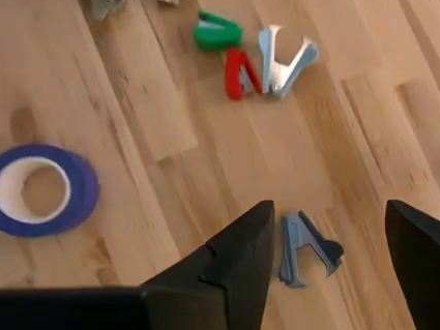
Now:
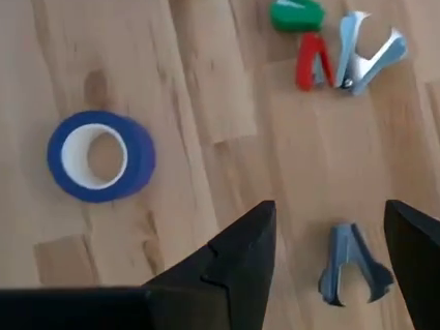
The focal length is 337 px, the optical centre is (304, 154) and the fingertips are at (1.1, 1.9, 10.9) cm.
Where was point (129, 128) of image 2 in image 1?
[68, 157]
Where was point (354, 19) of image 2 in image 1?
[270, 32]
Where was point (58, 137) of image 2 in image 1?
out of view
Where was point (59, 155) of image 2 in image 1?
out of view
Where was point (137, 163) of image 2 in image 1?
[81, 190]
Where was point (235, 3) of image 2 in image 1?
[159, 31]
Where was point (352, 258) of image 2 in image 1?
[305, 241]
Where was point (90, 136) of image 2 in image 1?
[24, 170]
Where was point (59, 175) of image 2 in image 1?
out of view
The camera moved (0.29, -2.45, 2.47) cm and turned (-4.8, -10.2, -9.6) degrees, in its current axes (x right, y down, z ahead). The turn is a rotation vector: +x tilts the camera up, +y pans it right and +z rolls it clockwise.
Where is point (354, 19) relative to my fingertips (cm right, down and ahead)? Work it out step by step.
In image 1: (270, 32)
Lens distortion: small
Without the rotation = (270, 32) rotated by (4.8, 10.2, 9.6) degrees = (354, 0)
Disparity in y = 0 - 19 = -19 px
Pixels from centre = 0 - 154 = -154 px
Depth = (focal length * move down - pixels from centre * move ahead) / disparity = (337 * (-2.45) - (-154) * 2.47) / (-19) = (-825.65 - (-380.38)) / (-19) = -445.27 / (-19) = 23.4 cm
Right of the camera = (x - centre x) * depth / focal length = (354 - 304) * 23.4 / 337 = 3.5 cm
Down from the camera = (y - centre y) * depth / focal length = (19 - 154) * 23.4 / 337 = -9.4 cm
From the fingertips = (right, down, depth) - fingertips = (3.5, -9.4, 23.4) - (1.1, 1.9, 10.9) = (2.4, -11.3, 12.5) cm
Between the fingers? no
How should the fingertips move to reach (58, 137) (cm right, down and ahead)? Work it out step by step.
In image 1: out of view, so can't triangulate
Estimated depth ~ 22.5 cm
Right of the camera ~ -16.7 cm
Down from the camera ~ -1.2 cm
From the fingertips = (right, down, depth) - fingertips = (-16.7, -1.2, 22.5) - (1.1, 1.9, 10.9) = (-17.8, -3.1, 11.6) cm
Between the fingers? no
